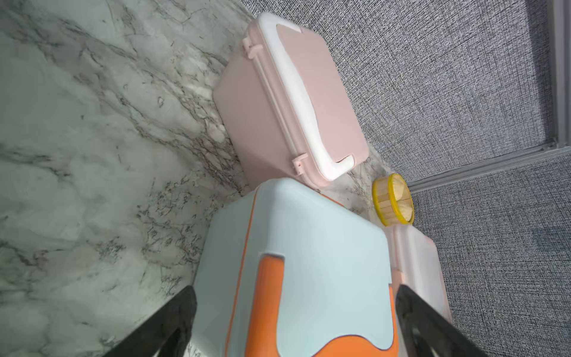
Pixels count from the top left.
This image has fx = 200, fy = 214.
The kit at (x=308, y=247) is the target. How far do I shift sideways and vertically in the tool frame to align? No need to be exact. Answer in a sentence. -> To center the kit at (x=308, y=247) on the tool axis, the gripper moves 1 cm right and 4 cm down.
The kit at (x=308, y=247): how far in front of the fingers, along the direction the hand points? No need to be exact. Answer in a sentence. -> To be level with the kit at (x=308, y=247), the gripper must still advance 7 cm.
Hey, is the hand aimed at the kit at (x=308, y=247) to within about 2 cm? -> No
